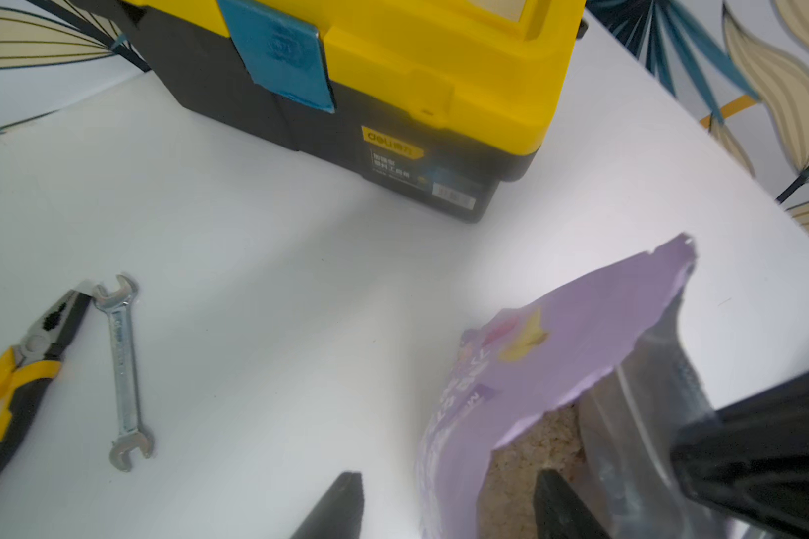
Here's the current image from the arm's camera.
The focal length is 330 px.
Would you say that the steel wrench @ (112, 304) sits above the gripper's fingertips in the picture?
Yes.
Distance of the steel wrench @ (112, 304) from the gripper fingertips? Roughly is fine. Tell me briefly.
The steel wrench @ (112, 304) sits 34 cm from the gripper's fingertips.
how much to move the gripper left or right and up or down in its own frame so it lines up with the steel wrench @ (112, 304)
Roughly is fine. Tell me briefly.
Shift 28 cm to the left and 5 cm down.
